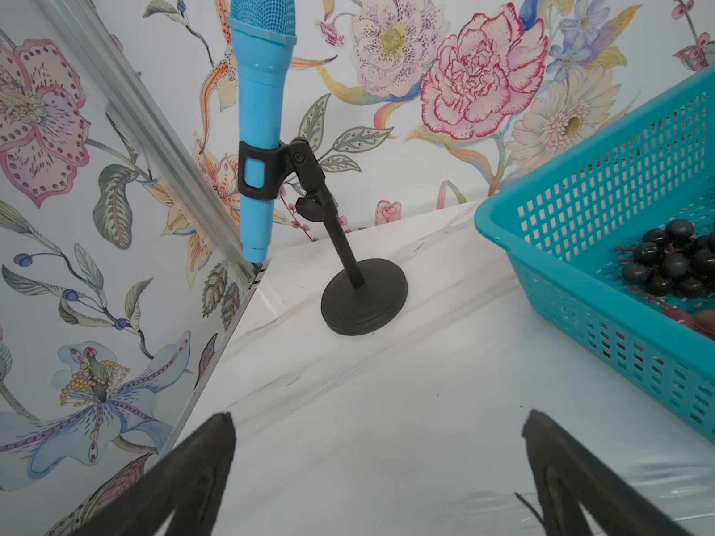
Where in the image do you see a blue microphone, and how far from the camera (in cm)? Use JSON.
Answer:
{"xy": [262, 92], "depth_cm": 23.8}

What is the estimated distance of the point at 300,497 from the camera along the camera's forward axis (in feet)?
0.788

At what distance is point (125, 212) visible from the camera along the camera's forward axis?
1.332ft

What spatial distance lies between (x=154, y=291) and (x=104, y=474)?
0.192 meters

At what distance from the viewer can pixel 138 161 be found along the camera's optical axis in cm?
43.2

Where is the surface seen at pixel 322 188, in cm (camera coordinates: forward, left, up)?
(29.0, 3.2, 7.2)

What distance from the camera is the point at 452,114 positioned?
390mm

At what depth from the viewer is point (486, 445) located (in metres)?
0.214

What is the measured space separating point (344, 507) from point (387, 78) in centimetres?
42.1

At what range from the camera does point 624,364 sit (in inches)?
7.70

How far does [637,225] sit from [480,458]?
0.279 meters

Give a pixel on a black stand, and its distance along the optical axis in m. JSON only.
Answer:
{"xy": [363, 297], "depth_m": 0.350}

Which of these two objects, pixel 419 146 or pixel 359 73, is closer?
pixel 359 73

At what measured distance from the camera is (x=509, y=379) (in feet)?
0.787

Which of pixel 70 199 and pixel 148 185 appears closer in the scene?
pixel 70 199

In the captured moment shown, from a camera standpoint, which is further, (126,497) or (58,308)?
(58,308)

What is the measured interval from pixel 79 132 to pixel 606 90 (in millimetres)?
636

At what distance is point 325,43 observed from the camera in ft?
1.198

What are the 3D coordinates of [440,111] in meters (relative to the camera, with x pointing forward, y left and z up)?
(0.390, -0.113, 0.196)
